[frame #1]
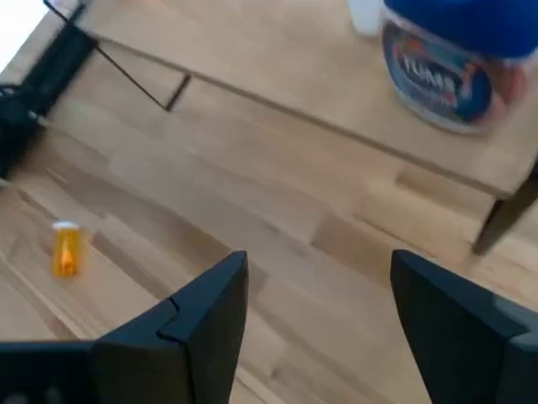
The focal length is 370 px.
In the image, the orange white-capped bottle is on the left.
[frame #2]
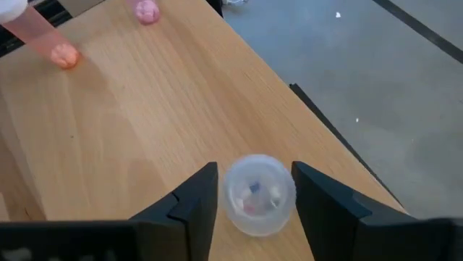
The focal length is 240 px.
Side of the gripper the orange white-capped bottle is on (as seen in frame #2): left
